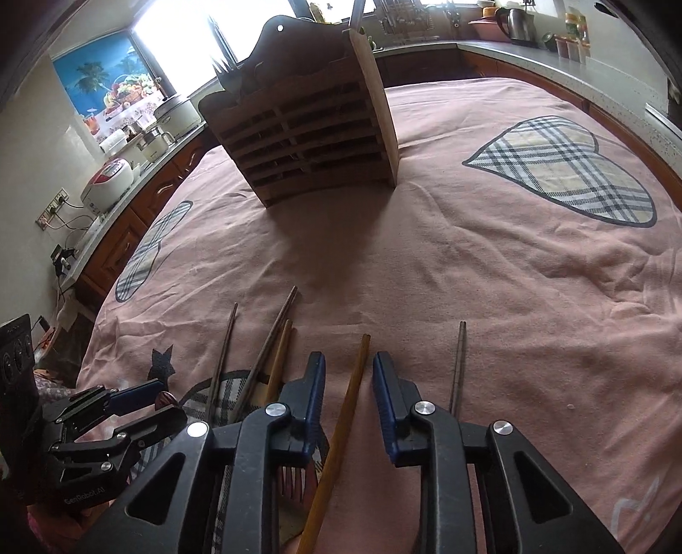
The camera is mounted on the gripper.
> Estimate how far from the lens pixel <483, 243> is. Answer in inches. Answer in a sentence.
The camera is separated from pixel <483, 243> by 5.7 inches.
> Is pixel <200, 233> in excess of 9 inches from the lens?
Yes
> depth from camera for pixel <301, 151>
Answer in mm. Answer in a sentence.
The depth of pixel <301, 151> is 199 millimeters.
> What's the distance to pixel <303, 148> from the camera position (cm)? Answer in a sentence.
Pixel <303, 148> appears at a camera distance of 19.6 centimeters.
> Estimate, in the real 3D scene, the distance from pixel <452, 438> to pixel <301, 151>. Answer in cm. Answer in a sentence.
A string stretched from pixel <452, 438> to pixel <301, 151> would measure 22.3 centimeters.
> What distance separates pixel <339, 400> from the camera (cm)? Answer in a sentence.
In camera coordinates, pixel <339, 400> has a depth of 12.0 centimeters.
